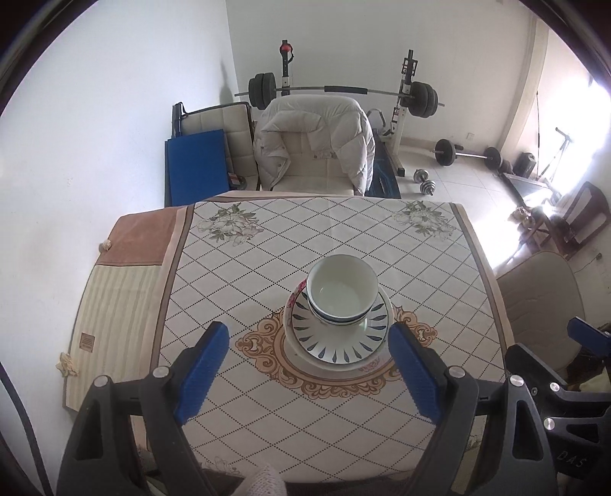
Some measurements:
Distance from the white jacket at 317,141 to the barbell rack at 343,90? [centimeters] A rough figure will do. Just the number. 90
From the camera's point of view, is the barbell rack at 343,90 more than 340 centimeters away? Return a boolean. false
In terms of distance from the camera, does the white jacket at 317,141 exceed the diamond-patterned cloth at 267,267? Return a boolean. true
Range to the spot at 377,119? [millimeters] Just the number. 1813
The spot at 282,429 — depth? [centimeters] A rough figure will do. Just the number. 33
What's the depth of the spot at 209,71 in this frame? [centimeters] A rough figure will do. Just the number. 109
